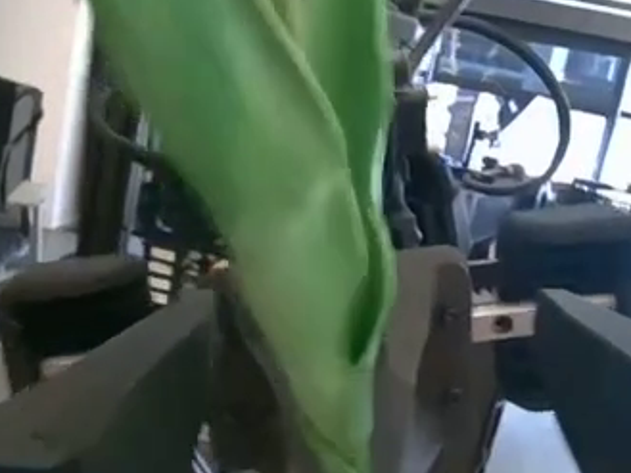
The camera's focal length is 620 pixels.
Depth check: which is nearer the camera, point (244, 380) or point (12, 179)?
point (244, 380)

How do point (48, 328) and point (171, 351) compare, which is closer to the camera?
point (171, 351)

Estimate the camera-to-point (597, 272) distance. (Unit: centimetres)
17.1

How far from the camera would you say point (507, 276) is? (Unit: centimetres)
17.6

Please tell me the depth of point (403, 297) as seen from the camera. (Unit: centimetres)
14.9

